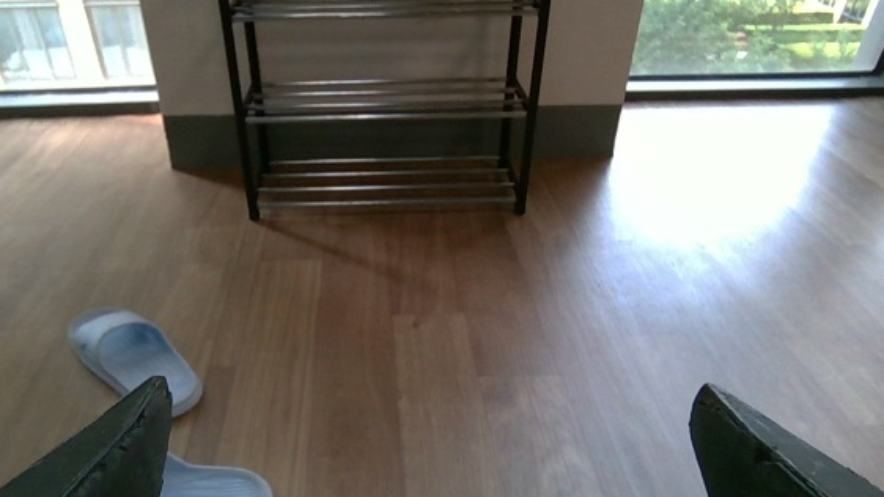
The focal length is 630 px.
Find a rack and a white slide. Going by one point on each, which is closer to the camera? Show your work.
Rack: pixel (266, 187), depth ≈ 123.4 cm
White slide: pixel (120, 345), depth ≈ 80.9 cm
Depths: 80.9 < 123.4
Closer to the camera: white slide
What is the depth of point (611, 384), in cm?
79.4
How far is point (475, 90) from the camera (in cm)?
123.6
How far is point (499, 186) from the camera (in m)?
1.25
